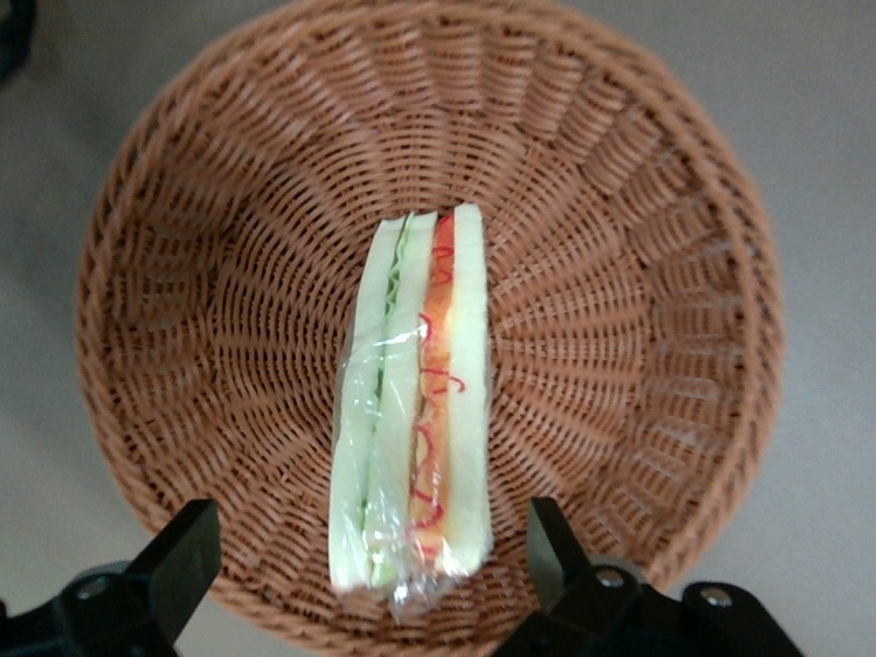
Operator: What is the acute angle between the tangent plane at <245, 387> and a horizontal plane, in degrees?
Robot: 6°
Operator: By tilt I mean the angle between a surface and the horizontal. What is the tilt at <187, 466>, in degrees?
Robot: 56°
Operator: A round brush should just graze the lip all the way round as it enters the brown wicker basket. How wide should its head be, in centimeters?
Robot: 27 cm
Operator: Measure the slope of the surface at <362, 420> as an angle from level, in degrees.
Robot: 44°
